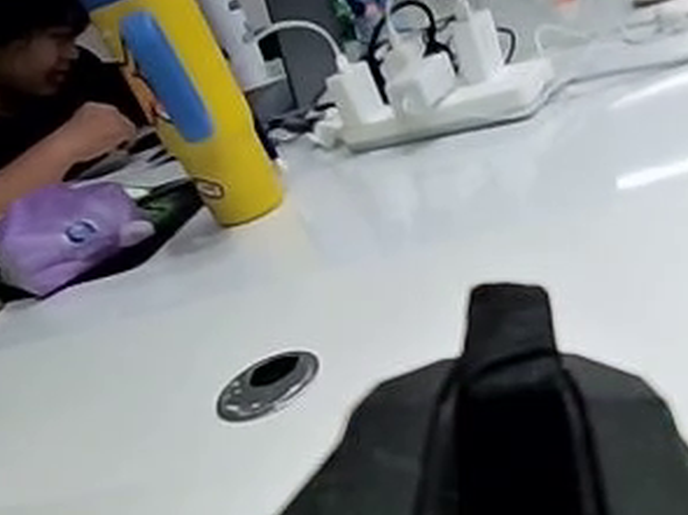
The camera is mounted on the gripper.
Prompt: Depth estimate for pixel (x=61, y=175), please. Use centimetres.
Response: 110.9

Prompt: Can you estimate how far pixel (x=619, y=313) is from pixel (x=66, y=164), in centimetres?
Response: 96.5

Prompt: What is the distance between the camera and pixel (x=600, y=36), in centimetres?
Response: 77.5

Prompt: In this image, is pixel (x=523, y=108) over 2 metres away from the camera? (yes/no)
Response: No

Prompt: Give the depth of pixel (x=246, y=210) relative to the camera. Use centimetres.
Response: 65.4

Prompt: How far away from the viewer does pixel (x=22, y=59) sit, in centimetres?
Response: 114.0

